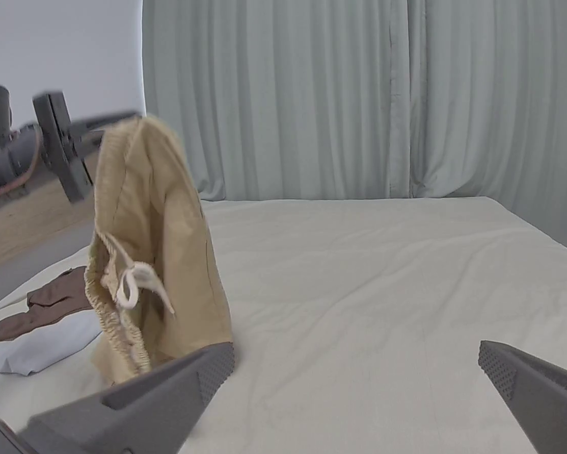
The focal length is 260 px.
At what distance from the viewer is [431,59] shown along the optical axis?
1037 millimetres

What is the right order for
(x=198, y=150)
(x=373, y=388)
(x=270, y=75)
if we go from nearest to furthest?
(x=373, y=388) < (x=270, y=75) < (x=198, y=150)

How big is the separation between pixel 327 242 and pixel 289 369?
1.769ft

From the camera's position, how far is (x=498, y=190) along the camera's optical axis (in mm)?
1143

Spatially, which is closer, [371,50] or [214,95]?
[371,50]

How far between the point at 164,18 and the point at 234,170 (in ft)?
3.42

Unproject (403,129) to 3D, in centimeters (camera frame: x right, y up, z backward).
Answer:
(59.2, 49.8, -118.9)

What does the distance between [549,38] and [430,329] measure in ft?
5.44

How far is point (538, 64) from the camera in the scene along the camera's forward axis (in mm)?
805

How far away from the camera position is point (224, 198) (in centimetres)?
166.9

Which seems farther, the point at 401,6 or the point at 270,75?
the point at 270,75

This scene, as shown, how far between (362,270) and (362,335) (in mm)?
255

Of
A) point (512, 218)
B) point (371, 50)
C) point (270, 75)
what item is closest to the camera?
point (512, 218)

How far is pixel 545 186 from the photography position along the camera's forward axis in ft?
3.31

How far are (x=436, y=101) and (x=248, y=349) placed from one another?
1.35m

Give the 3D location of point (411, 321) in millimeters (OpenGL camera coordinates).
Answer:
(246, -192, -468)

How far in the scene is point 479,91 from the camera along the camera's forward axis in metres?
0.99

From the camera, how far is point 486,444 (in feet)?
0.70

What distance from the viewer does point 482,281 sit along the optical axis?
531 millimetres

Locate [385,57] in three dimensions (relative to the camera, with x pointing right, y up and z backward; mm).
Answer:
(480, 875, -1127)

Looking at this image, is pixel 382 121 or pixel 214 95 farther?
pixel 214 95

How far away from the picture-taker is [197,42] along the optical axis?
1.35 m

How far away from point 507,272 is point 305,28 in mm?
1428
